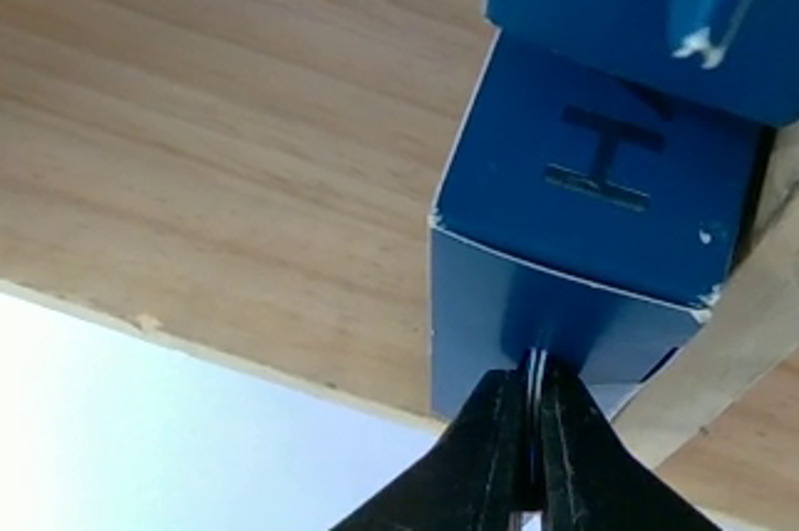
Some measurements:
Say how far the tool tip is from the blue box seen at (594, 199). 46 millimeters
